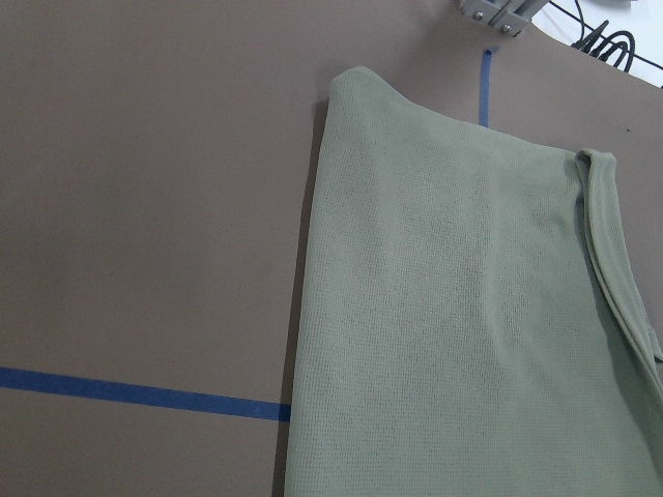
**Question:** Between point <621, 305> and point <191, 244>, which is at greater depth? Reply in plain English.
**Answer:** Between point <621, 305> and point <191, 244>, the greater distance from the camera belongs to point <621, 305>.

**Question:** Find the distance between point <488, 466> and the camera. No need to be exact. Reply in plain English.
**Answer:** In this image, the depth of point <488, 466> is roughly 33 cm.

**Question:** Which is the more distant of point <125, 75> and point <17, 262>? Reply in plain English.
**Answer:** Seen from the camera, of point <125, 75> and point <17, 262> the further one is point <125, 75>.

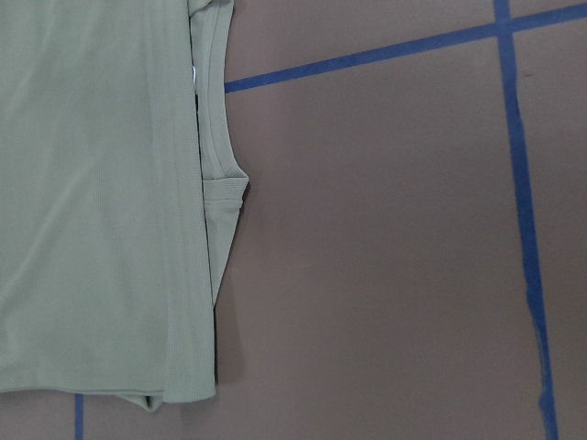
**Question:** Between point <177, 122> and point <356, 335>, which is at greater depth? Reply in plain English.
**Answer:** Between point <177, 122> and point <356, 335>, the greater distance from the camera belongs to point <177, 122>.

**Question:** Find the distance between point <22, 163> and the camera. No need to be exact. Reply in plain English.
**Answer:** In this image, the depth of point <22, 163> is roughly 44 cm.

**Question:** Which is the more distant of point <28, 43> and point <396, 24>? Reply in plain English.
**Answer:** Seen from the camera, of point <28, 43> and point <396, 24> the further one is point <28, 43>.

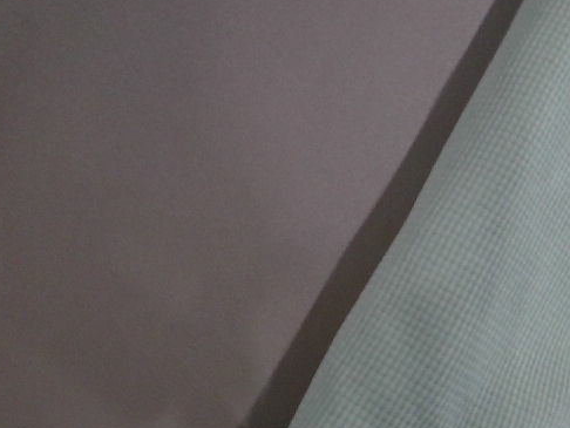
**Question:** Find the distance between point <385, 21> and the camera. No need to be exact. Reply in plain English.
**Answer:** In this image, the depth of point <385, 21> is roughly 17 cm.

